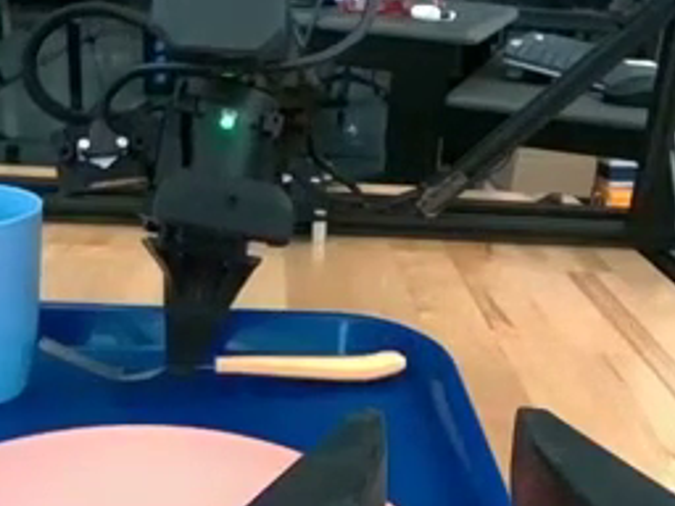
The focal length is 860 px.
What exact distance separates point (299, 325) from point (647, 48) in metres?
0.511

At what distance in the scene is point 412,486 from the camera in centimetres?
40.8

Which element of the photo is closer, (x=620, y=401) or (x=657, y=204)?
(x=620, y=401)

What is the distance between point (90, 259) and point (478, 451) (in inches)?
15.09

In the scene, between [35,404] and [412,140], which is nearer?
[35,404]

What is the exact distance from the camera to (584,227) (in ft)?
2.657

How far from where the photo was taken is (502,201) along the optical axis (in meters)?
0.842

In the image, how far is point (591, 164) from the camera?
107.9 cm

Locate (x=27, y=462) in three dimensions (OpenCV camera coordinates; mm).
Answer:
(-135, 92, 372)

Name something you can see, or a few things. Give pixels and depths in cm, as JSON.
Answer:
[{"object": "fork", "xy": [280, 365], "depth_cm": 49.9}]

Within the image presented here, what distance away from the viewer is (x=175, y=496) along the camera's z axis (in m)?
0.373

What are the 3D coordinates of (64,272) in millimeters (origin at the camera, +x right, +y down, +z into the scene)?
(-202, 15, 641)

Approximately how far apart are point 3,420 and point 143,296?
0.591 ft

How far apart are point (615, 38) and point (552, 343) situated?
33.8cm

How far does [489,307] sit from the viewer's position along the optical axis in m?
0.637

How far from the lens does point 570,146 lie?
107.3 centimetres

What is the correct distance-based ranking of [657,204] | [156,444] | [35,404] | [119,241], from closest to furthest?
[156,444] → [35,404] → [119,241] → [657,204]

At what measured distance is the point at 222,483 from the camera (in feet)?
1.240
